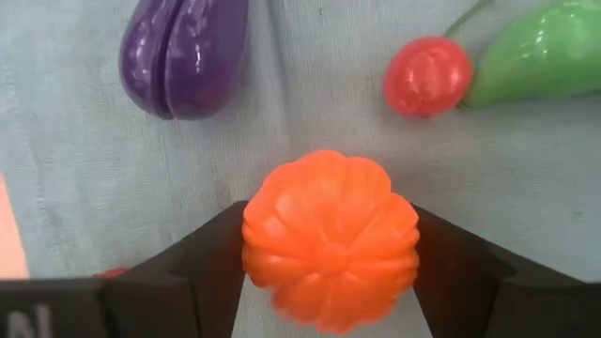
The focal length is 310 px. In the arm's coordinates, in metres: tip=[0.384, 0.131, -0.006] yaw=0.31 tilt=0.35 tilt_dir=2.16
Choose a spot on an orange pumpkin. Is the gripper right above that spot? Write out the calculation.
Orange pumpkin: at (328, 238)
Spot straight below the gripper: (330, 220)
Offset right in the image ≈ -0.001 m
Offset up in the image ≈ 0.001 m
Image right, in the arm's axes = (cos(yaw), sin(yaw)) = (cos(0.31), sin(0.31)) = (0.952, 0.305)
Image up, in the arm's axes = (-sin(yaw), cos(yaw)) = (-0.305, 0.952)
Move = offset right × image right + offset up × image up = -0.001 × (0.952, 0.305) + 0.001 × (-0.305, 0.952) = (-0.001, 0.001) m
New position = tip + move = (0.384, 0.131) + (-0.001, 0.001) = (0.383, 0.132) m
Distance to move = √((-0.001)² + 0.001²) = 0.001 m
Lined up (within 0.02 m)? 0.001 < 0.02, so yes
